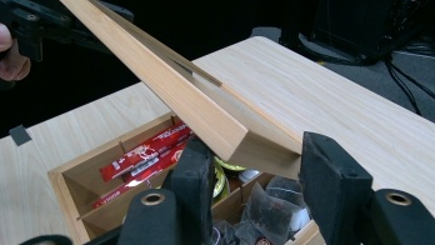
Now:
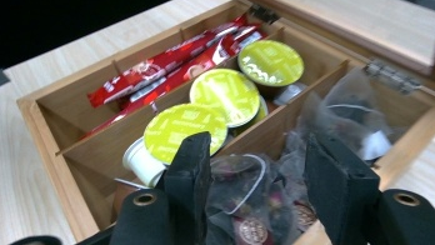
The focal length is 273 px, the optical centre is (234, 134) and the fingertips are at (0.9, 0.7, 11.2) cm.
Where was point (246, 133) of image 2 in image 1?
[216, 205]
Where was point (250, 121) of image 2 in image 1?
[218, 196]
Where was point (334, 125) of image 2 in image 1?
[273, 203]
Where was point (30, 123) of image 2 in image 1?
[58, 192]
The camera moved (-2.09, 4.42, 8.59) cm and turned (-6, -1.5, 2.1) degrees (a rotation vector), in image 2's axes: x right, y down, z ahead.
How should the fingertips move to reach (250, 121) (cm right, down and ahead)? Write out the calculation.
Same point in image 1: (218, 196)
Lens distortion: small
Without the rotation = (218, 196) rotated by (6, 1.5, -2.1) degrees = (227, 167)
Disparity in y = 167 - 121 = 46 px
Pixels from centre = 167 - 134 = 33 px
Depth = (focal length · move down - pixels from centre · move ahead) / disparity = (273 · 4.42 - 33 · 8.59) / 46 = (1206.66 - 283.47) / 46 = 923.19 / 46 = 20.1 cm
Right of the camera = (x - centre x) · depth / focal length = (250 - 234) · 20.1 / 273 = 1.2 cm
Down from the camera = (y - centre y) · depth / focal length = (121 - 134) · 20.1 / 273 = -1.0 cm
From the fingertips = (right, down, depth) - fingertips = (1.2, -1.0, 20.1) - (0.9, 0.7, 11.2) = (0.3, -1.7, 8.9) cm
Between the fingers? no
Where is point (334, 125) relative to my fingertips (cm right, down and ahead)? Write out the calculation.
Same point in image 1: (273, 203)
Lens distortion: small
Without the rotation = (273, 203) rotated by (6, 1.5, -2.1) degrees = (281, 172)
Disparity in x = 281 - 334 = -53 px
Pixels from centre = 281 - 234 = 47 px
Depth = (focal length · move right - pixels from centre · move ahead) / disparity = (273 · (-2.09) - 47 · 8.59) / (-53) = (-570.57 - 403.73) / (-53) = -974.3 / (-53) = 18.4 cm
Right of the camera = (x - centre x) · depth / focal length = (334 - 234) · 18.4 / 273 = 6.7 cm
Down from the camera = (y - centre y) · depth / focal length = (125 - 134) · 18.4 / 273 = -0.6 cm
From the fingertips = (right, down, depth) - fingertips = (6.7, -0.6, 18.4) - (0.9, 0.7, 11.2) = (5.8, -1.3, 7.2) cm
Between the fingers? no
